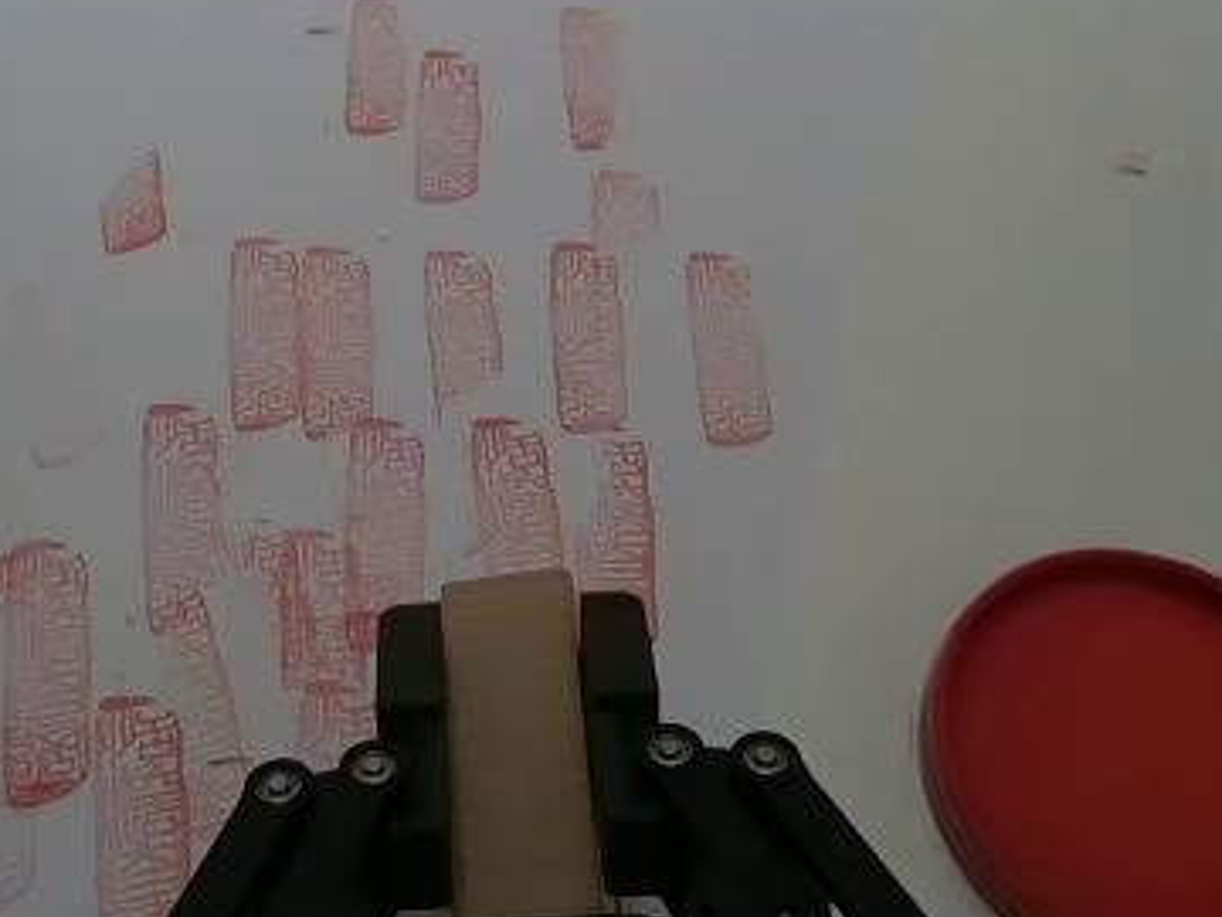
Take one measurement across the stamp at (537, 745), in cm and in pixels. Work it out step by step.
Physical span ≈ 1.6 cm
Opposite edges: (449, 749), (585, 743)
Span in pixels = √((585 - 449)² + (749 - 743)²) = 136 px
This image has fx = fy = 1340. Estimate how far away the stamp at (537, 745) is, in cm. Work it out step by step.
Distance from the camera = focal length · physical span / span in pixels = 1340 · 1.6 / 136 = 15.8 cm
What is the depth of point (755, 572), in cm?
22.7
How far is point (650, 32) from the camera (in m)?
0.279
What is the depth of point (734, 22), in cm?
27.8
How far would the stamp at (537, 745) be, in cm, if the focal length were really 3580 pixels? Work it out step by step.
Distance from the camera = focal length · physical span / span in pixels = 3580 · 1.6 / 136 = 42.1 cm
